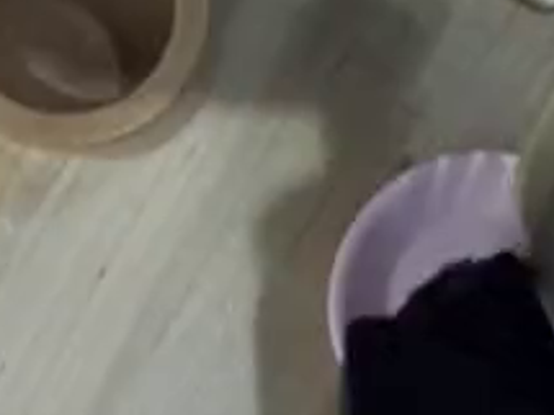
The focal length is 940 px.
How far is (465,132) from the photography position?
0.249m

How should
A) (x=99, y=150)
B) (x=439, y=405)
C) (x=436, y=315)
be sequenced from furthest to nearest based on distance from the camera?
(x=99, y=150) > (x=436, y=315) > (x=439, y=405)

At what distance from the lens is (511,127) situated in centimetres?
25.0

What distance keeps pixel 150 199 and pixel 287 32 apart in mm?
57

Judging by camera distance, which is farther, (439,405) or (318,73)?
(318,73)

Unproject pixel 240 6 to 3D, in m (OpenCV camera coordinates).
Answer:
(-0.009, -0.053, 0.247)

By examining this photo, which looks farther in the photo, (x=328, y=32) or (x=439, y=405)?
(x=328, y=32)

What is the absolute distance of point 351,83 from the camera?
24.9cm

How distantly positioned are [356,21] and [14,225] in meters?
0.104

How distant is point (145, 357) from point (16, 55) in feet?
0.271

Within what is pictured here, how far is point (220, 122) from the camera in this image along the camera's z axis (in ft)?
0.811

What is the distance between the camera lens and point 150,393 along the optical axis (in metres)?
0.247

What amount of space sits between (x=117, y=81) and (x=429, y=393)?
0.409ft

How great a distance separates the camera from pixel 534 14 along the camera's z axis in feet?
0.822

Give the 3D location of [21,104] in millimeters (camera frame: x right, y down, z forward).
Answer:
(-51, -21, 192)

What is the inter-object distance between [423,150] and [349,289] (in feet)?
0.140

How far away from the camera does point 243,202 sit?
248 millimetres

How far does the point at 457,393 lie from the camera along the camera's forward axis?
5.90 inches

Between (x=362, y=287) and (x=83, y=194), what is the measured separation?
0.249ft

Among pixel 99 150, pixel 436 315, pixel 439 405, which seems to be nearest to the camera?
pixel 439 405

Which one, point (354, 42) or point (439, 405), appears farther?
point (354, 42)

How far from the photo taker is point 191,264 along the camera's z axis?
24.7 centimetres

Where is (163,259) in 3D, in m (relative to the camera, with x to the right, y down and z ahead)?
(-0.029, 0.014, 0.247)
